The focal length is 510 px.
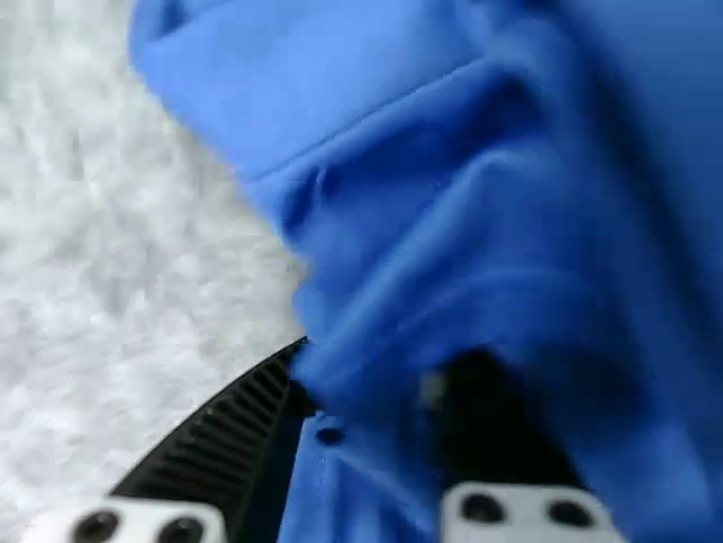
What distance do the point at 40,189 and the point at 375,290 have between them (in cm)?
7.3

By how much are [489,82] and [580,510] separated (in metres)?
0.07

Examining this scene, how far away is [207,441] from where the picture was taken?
0.09 meters

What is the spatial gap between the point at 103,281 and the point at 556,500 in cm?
10.0

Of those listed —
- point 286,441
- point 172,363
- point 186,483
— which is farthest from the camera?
point 172,363

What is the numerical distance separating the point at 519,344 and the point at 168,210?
80 millimetres

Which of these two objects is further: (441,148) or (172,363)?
(172,363)

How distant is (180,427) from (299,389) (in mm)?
28

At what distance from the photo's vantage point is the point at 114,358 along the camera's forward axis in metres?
0.12

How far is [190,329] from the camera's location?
12.1cm

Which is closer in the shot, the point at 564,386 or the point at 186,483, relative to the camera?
the point at 186,483

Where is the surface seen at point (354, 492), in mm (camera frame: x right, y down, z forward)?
(2, 59, 135)

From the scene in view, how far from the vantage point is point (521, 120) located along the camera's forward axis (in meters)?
0.09

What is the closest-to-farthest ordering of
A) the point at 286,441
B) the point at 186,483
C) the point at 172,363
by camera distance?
the point at 186,483 < the point at 286,441 < the point at 172,363

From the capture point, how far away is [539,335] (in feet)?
0.36

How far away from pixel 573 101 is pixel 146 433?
0.407 ft

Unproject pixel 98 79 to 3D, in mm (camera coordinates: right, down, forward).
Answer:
(-48, -36, 99)

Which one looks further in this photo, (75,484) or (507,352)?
(75,484)

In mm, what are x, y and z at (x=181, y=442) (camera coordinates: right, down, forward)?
(-30, 31, 91)

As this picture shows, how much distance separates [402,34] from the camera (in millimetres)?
88

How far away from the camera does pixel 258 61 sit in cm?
9.1

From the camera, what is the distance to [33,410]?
13.1 centimetres

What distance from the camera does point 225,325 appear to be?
12.0 centimetres
